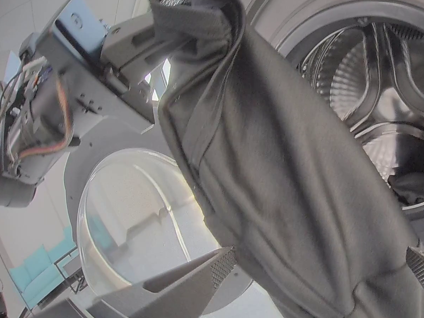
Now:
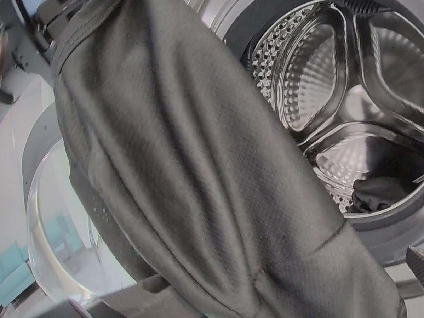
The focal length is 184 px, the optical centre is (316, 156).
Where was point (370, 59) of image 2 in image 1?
[401, 65]
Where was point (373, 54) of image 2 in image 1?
[404, 60]
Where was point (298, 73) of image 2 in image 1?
[330, 74]
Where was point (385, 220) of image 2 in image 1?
[423, 212]
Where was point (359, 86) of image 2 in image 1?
[391, 88]
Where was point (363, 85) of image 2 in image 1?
[395, 86]
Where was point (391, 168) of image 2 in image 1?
[419, 162]
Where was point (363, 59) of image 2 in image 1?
[394, 61]
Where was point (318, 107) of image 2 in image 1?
[351, 108]
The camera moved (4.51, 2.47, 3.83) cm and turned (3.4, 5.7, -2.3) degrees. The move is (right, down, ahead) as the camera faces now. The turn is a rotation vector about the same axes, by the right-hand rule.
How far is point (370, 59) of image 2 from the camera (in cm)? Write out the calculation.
In image 1: (401, 65)
Lens distortion: too large to triangulate
Depth ≈ 36.7 cm
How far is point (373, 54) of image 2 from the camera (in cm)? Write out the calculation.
In image 1: (404, 60)
Lens distortion: too large to triangulate
Depth ≈ 36.3 cm
